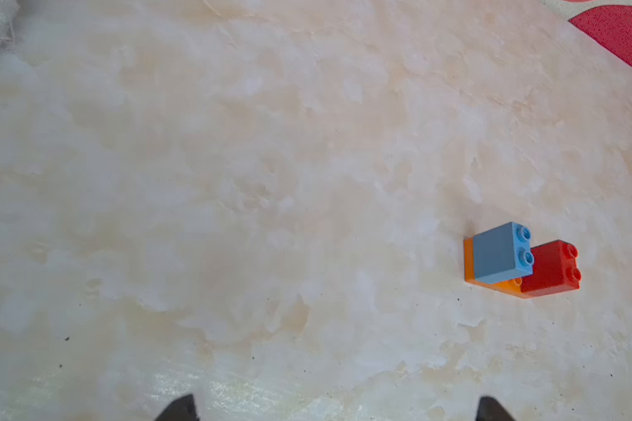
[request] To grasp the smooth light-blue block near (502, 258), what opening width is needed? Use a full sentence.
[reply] The breadth of the smooth light-blue block near (502, 258) is about 3.8cm.
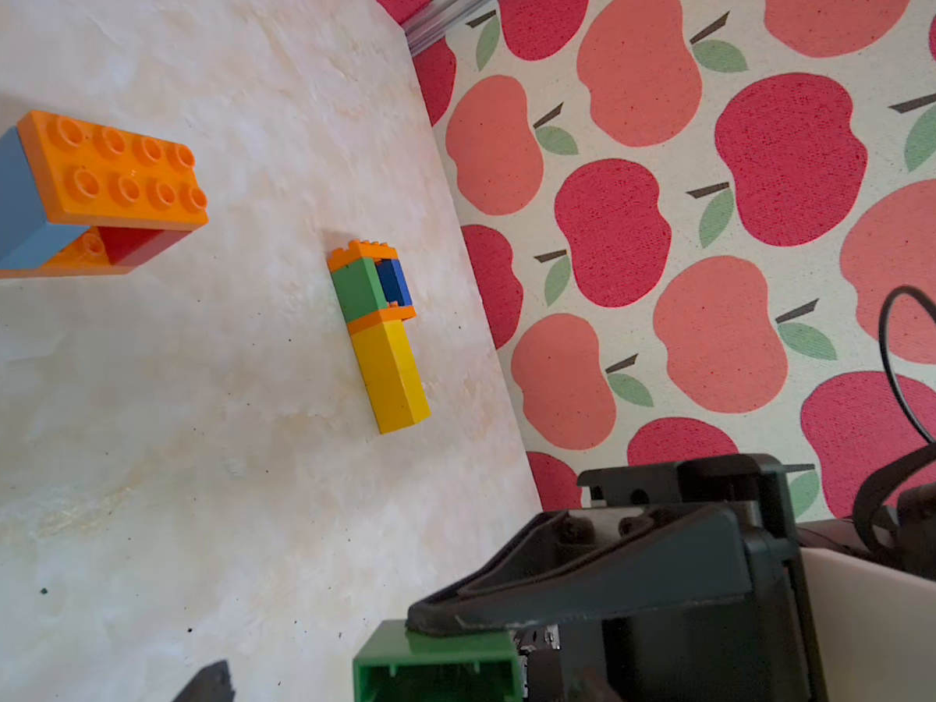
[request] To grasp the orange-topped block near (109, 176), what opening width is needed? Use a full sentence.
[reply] The breadth of the orange-topped block near (109, 176) is about 3.4cm.
